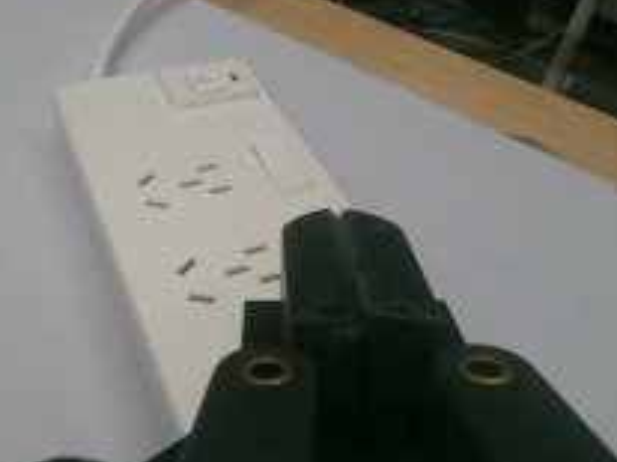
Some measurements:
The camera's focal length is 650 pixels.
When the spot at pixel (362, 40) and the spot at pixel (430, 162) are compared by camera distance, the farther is the spot at pixel (362, 40).
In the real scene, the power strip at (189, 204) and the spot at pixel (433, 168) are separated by 124 millimetres, point to point.
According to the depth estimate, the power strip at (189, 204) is 221 millimetres from the camera.
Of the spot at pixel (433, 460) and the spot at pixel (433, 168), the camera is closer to the spot at pixel (433, 460).
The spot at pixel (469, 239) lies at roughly 265 millimetres from the camera.
